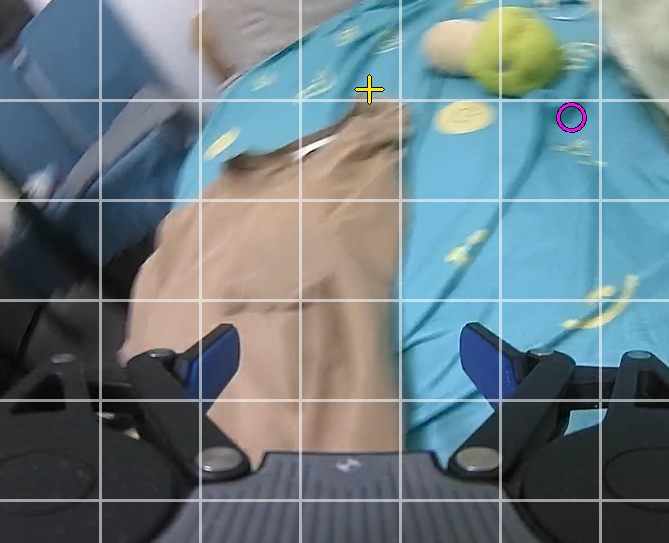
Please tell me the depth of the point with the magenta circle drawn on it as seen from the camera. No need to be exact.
409 mm
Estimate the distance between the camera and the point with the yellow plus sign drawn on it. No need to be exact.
620 mm
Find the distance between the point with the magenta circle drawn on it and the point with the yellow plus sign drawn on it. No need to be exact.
313 mm
